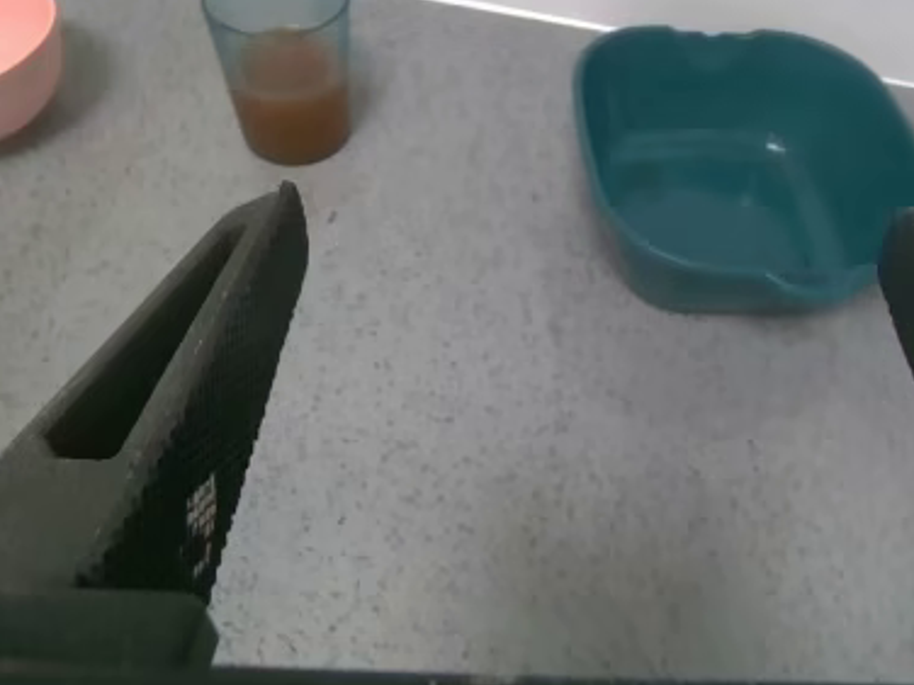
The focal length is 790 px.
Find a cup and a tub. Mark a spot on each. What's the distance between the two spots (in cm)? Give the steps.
Cup: at (280, 57), depth ≈ 44.8 cm
Tub: at (752, 163), depth ≈ 56.0 cm
Offset in the image plane ≈ 30.4 cm
Depth offset = 56.0 - 44.8 = 11.2 cm
Total distance = √(offset in the image plane² + depth offset²) = √(30.4² + 11.2²) = 32.4 cm
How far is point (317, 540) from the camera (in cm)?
37.3
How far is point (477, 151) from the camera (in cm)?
55.0
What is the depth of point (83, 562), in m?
0.066
